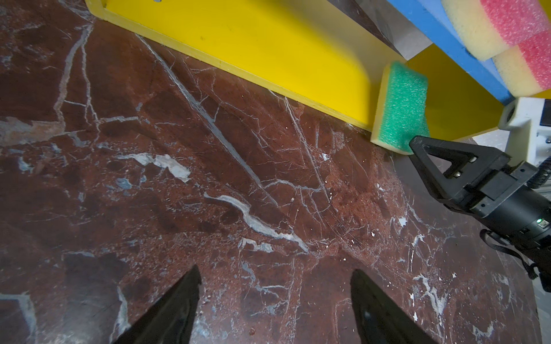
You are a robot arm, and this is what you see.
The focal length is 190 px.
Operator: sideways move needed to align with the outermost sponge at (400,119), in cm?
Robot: From here, 19.5 centimetres to the right.
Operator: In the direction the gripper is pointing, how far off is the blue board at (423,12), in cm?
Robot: I'd say 12.3 centimetres.
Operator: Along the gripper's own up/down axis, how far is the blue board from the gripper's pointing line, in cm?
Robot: 12.4 centimetres up relative to the gripper axis.
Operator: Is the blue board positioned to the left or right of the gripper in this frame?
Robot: From what I can see, right.
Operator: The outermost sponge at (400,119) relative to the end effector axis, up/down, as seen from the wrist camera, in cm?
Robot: Should be 2.3 centimetres up.
